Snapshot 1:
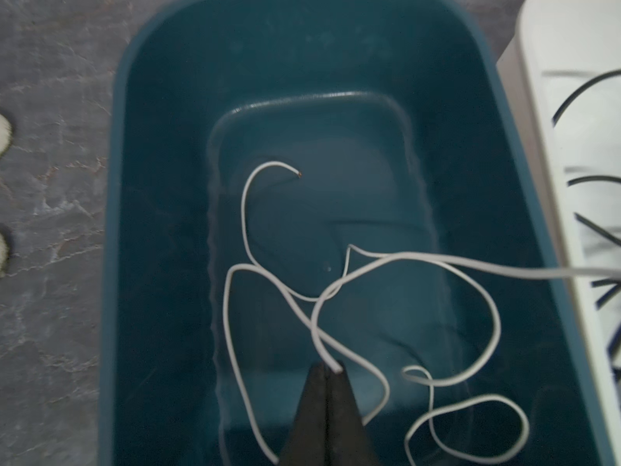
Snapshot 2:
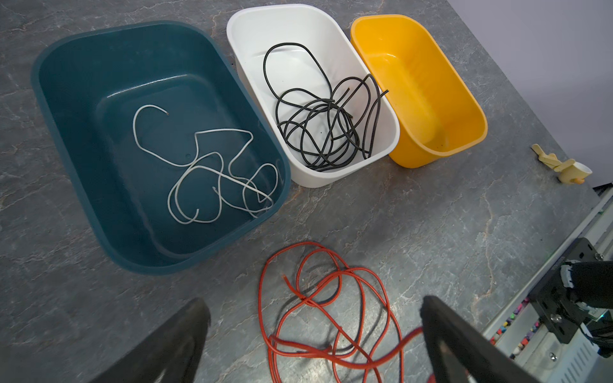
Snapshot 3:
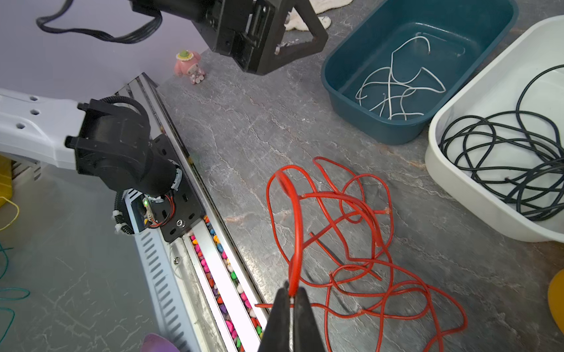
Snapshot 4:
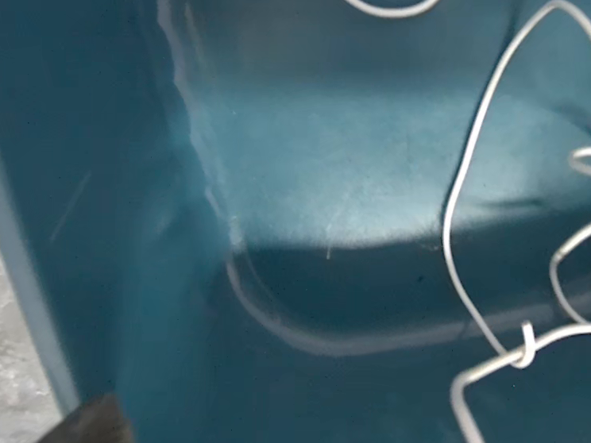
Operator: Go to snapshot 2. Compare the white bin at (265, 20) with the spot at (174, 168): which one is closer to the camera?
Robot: The spot at (174, 168).
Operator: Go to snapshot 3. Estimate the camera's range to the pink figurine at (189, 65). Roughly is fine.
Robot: 45 centimeters.
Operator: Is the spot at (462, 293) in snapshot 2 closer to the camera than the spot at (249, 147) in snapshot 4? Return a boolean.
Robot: False
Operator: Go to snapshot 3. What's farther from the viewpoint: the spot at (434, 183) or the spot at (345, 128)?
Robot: The spot at (345, 128).
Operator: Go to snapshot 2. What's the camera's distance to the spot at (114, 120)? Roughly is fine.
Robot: 25 centimeters.
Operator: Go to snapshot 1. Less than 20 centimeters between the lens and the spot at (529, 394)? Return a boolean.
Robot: True
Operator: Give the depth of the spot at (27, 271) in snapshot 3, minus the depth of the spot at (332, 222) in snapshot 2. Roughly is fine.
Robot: 12 centimeters.
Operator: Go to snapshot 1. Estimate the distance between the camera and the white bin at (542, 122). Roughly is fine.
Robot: 10 centimeters.
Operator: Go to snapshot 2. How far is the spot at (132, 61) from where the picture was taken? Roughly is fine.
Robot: 25 centimeters.
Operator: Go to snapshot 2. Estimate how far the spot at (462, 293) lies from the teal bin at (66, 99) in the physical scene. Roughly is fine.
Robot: 51 centimeters.
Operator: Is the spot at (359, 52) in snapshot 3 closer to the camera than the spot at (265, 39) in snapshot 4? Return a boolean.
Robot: False
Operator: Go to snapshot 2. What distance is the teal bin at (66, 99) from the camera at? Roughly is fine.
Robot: 21 centimeters.
